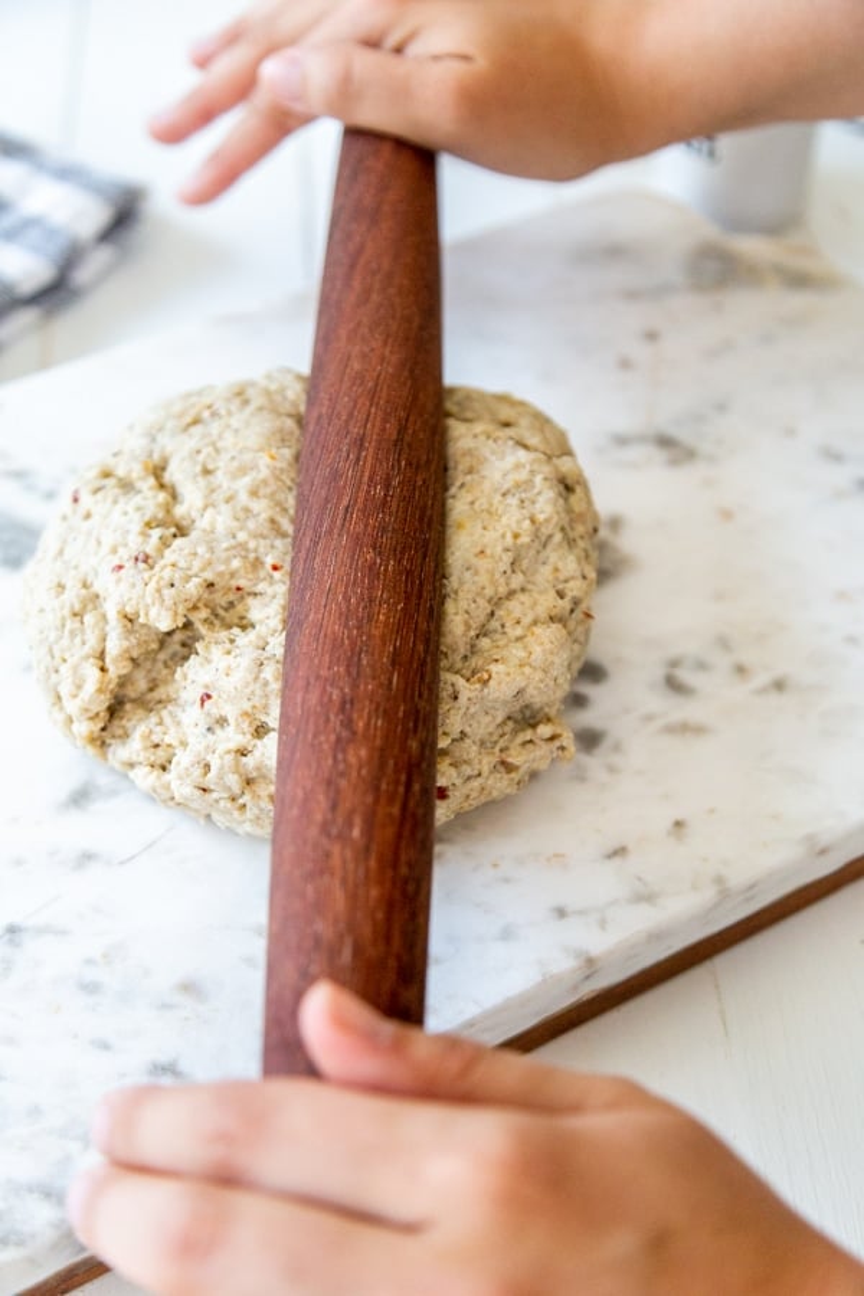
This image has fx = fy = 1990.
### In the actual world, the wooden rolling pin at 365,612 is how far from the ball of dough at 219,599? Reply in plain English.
About 2.8 inches, straight-line.

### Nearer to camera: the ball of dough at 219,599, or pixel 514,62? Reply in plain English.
The ball of dough at 219,599 is nearer.

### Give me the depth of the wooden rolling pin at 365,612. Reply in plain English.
That's 22.3 inches.

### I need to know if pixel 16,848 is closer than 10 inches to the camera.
no

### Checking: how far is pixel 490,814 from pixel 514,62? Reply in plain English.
They're about 11.9 inches apart.

